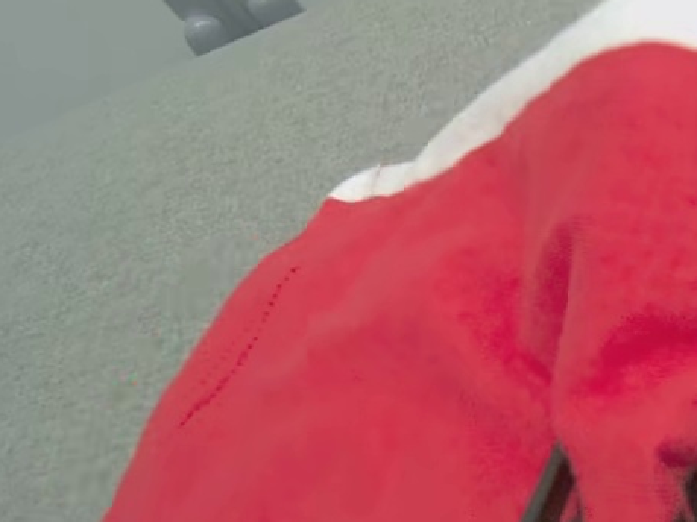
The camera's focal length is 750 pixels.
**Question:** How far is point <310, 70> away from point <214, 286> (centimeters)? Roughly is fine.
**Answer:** 11 cm.

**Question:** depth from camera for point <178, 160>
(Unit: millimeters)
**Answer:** 344 mm.

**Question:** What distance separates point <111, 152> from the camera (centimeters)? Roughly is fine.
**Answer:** 39 cm.

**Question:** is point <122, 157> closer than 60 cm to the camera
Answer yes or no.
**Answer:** Yes.

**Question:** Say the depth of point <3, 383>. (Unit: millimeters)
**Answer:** 309 mm.

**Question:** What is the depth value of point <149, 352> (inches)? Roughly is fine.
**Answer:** 11 in.

